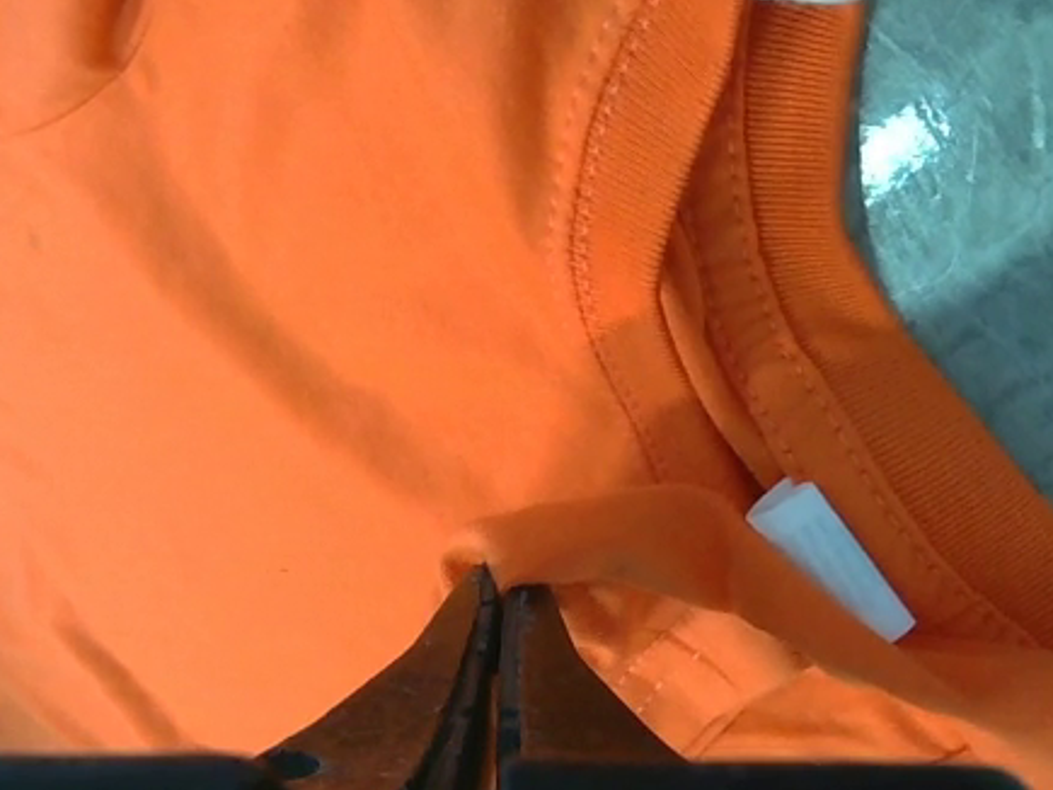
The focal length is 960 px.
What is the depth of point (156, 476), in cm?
30.2
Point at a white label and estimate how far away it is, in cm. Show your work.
Pixel: (797, 517)
Edges: (769, 493), (913, 619)
Size in the image = √((913 − 769)² + (619 − 493)²) = 191 px
Real size ≈ 3.1 cm
Distance from the camera = focal length × real size ÷ size in the image = 960 × 3.1 ÷ 191 = 15.6 cm
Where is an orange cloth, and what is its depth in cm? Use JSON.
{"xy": [323, 262], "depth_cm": 21.4}
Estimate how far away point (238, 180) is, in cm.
22.0
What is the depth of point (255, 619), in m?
0.30
